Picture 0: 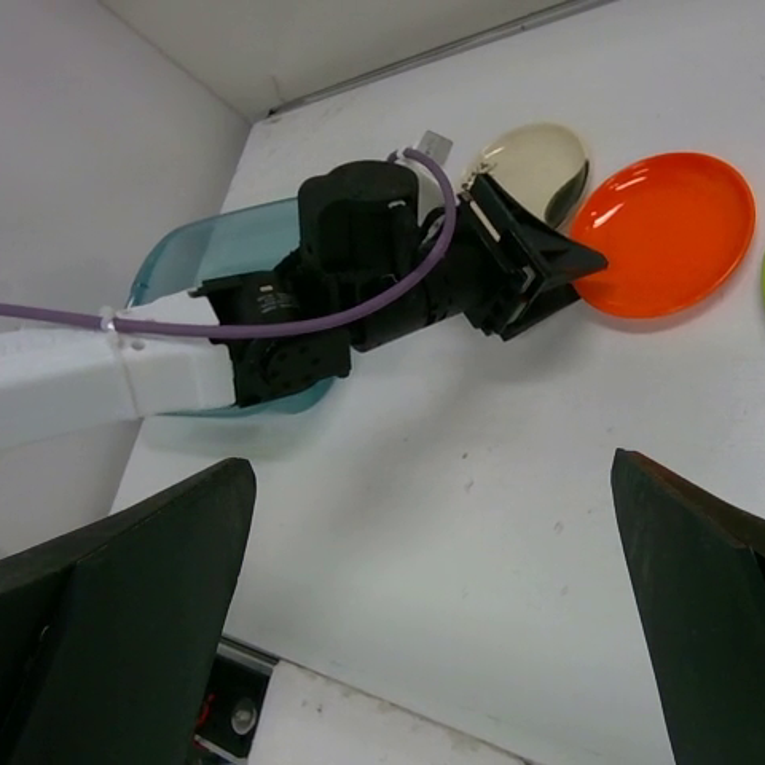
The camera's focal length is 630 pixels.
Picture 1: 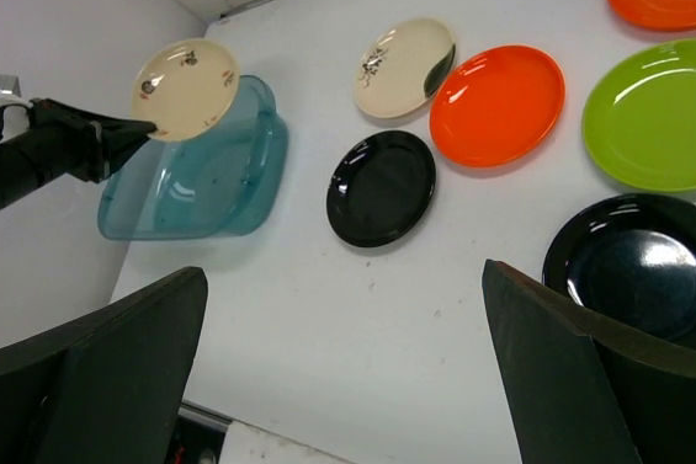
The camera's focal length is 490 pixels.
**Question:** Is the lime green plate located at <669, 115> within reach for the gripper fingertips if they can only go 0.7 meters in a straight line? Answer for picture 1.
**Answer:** yes

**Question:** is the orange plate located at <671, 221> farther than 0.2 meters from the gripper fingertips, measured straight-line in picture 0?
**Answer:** yes

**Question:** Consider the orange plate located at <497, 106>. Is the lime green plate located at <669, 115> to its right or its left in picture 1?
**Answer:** right

